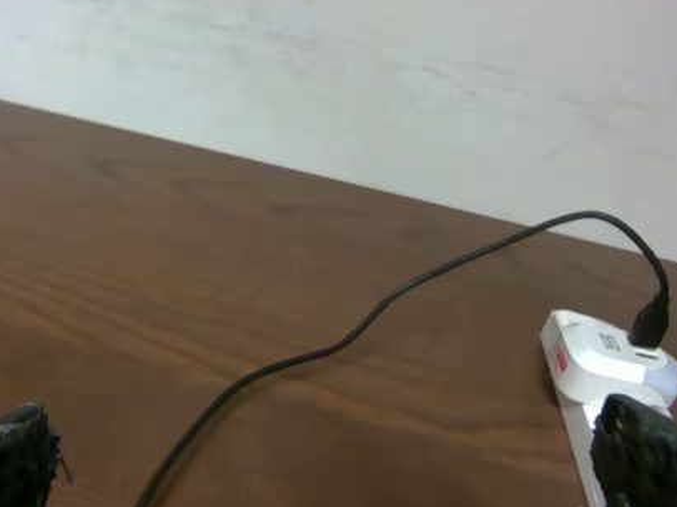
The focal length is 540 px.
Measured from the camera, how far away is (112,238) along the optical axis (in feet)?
1.418

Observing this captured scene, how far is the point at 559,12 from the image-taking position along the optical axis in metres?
0.513

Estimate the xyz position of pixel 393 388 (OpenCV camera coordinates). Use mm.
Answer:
(35, 87, 351)

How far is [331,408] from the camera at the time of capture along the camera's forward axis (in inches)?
12.82

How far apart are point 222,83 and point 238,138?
0.063 meters

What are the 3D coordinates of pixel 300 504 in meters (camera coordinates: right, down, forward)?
(-0.019, 0.124, 0.266)

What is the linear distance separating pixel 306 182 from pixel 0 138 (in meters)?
0.329

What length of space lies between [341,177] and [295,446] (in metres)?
0.376

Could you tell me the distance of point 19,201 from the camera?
45.3cm

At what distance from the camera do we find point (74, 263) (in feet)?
1.294

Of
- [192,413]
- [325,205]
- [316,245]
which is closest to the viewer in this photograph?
[192,413]

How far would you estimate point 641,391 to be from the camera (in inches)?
12.88

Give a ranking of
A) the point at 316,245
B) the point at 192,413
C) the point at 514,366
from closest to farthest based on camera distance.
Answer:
the point at 192,413, the point at 514,366, the point at 316,245

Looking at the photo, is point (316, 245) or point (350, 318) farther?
point (316, 245)

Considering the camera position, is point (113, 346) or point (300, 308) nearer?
point (113, 346)

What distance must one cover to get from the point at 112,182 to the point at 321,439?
0.348 meters

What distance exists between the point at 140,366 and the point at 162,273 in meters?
0.100

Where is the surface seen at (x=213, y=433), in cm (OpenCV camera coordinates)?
(-6.8, 9.8, 29.2)

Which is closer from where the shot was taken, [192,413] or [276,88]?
[192,413]

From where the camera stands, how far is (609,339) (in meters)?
0.346

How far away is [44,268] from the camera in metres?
0.384

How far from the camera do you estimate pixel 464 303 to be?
17.85 inches

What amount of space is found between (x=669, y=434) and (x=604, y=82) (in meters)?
0.539
